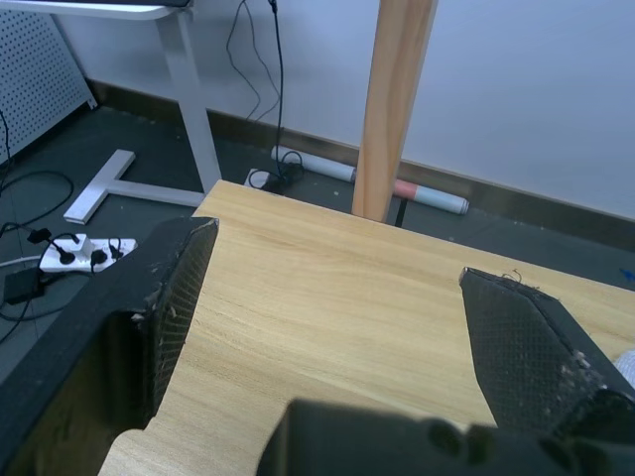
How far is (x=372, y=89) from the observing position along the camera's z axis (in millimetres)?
207

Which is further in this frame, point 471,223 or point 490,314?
point 471,223

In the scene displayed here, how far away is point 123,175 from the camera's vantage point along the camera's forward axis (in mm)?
1350

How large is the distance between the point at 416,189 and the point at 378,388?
1.03 meters

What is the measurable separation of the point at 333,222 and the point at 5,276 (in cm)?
124.2

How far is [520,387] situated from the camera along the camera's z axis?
0.07 meters

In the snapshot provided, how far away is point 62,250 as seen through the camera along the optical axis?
1152 mm

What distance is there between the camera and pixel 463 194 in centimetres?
115.7

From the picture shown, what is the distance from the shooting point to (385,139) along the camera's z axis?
225 millimetres

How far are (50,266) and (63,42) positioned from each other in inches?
32.65

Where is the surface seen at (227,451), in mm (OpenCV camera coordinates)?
(-45, 108, 195)

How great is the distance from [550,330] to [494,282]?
0.069ft

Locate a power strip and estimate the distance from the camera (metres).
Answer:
[77,252], 1.160 metres

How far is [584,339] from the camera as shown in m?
0.07

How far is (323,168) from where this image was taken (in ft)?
4.08

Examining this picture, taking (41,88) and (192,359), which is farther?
(41,88)

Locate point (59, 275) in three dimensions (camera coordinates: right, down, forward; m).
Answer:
(-0.780, 0.109, 1.164)

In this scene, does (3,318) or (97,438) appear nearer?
(97,438)
